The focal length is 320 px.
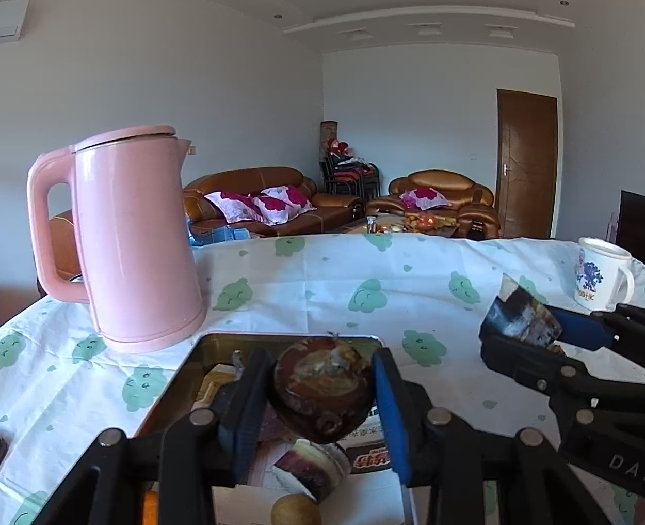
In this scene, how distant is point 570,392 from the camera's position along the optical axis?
8.2 cm

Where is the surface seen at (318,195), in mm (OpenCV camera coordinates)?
(-46, -806, 3725)

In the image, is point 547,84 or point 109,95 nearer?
point 109,95

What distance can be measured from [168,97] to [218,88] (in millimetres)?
637

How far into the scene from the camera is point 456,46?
10.997ft

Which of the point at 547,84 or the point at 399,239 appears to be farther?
the point at 547,84

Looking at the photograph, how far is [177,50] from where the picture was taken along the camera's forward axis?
221.9 cm

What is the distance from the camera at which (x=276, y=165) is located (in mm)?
3745

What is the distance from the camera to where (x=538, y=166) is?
132.39 inches

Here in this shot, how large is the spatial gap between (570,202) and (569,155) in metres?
0.610

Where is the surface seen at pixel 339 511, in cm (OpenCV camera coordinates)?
(1.0, 13.8, 13.6)

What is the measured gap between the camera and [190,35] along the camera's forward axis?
2284mm

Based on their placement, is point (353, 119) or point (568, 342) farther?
point (353, 119)

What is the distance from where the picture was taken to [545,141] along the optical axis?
10.559 feet

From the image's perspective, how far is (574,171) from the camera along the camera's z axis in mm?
2797

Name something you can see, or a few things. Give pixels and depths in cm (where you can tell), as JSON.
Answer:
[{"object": "pink kettle", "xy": [139, 244], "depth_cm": 27.2}, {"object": "metal tray", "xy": [206, 352], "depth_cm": 24.1}, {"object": "small tan fruit", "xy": [295, 517], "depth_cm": 11.5}, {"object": "dark brown round fruit", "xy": [322, 375], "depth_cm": 9.8}, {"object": "white mug", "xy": [600, 277]}]

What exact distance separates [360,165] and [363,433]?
4163mm

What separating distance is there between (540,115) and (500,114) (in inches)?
23.44
